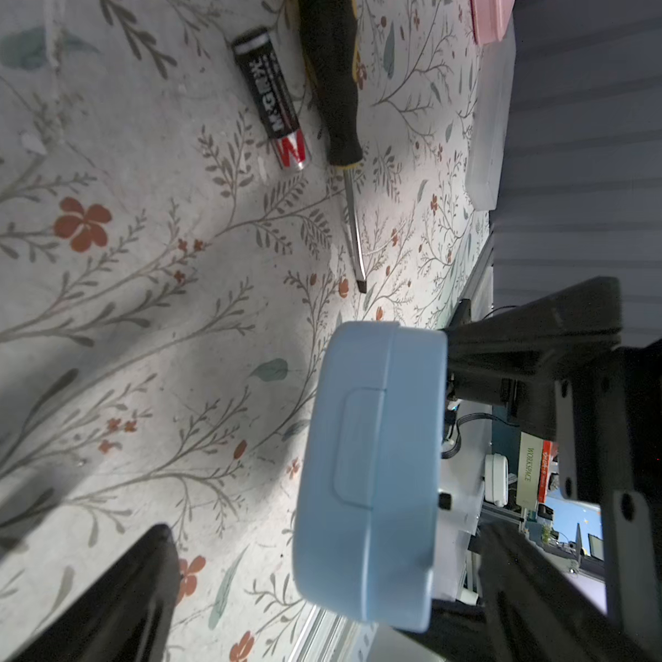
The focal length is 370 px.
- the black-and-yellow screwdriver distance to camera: 159 mm
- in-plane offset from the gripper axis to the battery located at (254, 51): 25 mm left, then 111 mm up
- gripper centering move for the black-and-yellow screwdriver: 4 mm right, then 114 mm up
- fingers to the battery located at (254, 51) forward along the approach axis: 95 mm
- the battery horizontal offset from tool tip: 25 mm left
